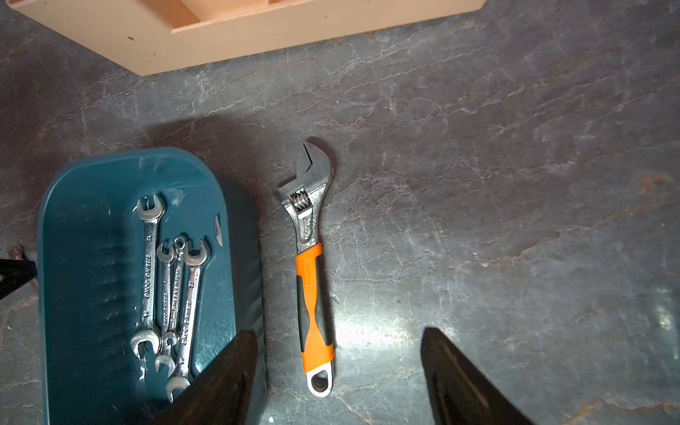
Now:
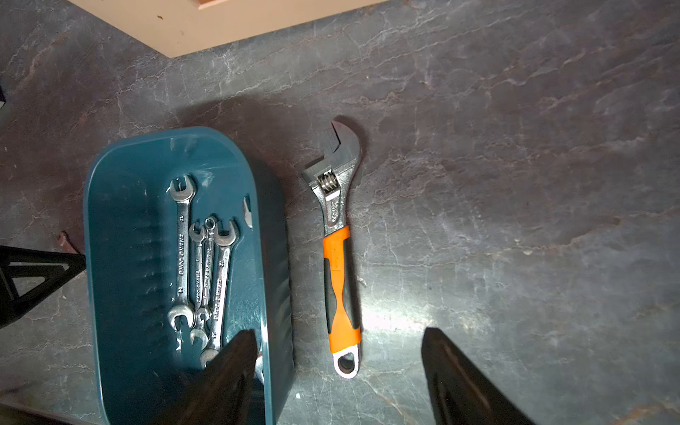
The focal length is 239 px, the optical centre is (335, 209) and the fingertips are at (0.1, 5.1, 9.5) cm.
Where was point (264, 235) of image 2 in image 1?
[235, 254]
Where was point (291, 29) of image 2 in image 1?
[265, 55]
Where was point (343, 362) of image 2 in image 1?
[316, 380]
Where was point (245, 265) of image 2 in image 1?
[216, 286]
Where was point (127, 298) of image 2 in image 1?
[84, 325]
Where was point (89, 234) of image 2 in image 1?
[43, 257]
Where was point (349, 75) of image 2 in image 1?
[320, 100]
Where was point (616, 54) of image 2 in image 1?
[548, 90]
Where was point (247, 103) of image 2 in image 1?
[220, 123]
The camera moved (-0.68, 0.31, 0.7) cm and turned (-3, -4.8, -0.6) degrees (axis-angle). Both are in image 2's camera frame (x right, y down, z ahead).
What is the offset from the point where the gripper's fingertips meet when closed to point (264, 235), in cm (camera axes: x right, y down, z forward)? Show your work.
Same point in image 1: (235, 254)
Lens distortion: small
Without the rotation = (235, 254) rotated by (3, 4.8, 0.6) degrees = (258, 239)
Disparity in x = 258 - 264 = -6 px, too small to triangulate
Depth ≈ 16.4 cm
Right of the camera ≈ -4.9 cm
Down from the camera ≈ 1.6 cm
From the fingertips = (right, down, depth) - fingertips = (-4.9, 1.6, 16.4) - (0.1, 5.1, 9.5) = (-5.0, -3.5, 6.9) cm
If I closed now, would that point be between the fingertips? no
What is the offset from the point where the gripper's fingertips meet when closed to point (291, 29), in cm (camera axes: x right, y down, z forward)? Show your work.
Same point in image 1: (265, 55)
Lens distortion: small, but non-square pixels can throw off triangulation
Depth ≈ 21.9 cm
Right of the camera ≈ -4.1 cm
Down from the camera ≈ -15.4 cm
From the fingertips = (right, down, depth) - fingertips = (-4.1, -15.4, 21.9) - (0.1, 5.1, 9.5) = (-4.2, -20.5, 12.4) cm
If I closed now, would that point be between the fingertips? no
